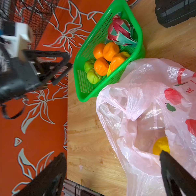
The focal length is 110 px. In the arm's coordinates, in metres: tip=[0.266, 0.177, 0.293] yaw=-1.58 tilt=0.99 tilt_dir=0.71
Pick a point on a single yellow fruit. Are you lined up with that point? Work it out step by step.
Single yellow fruit: at (160, 145)
Where the gripper would land if lowered straight down: (176, 135)
Gap right in the picture: about -0.047 m
Gap up in the picture: about -0.028 m
Picture right, in the arm's axes = (cos(yaw), sin(yaw)) = (cos(-1.58), sin(-1.58)) = (-0.009, -1.000)
Picture up, in the arm's axes = (-sin(yaw), cos(yaw)) = (1.000, -0.009)
Move = gap right * picture right + gap up * picture up = -0.047 * (-0.009, -1.000) + (-0.028) * (1.000, -0.009) = (-0.028, 0.047) m
Target = tip + move = (0.266, 0.177) + (-0.028, 0.047) = (0.238, 0.224) m
Distance to move = sqrt((-0.028)^2 + 0.047^2) = 0.055 m
Lined up (within 0.02 m)? 0.055 >= 0.02, so no
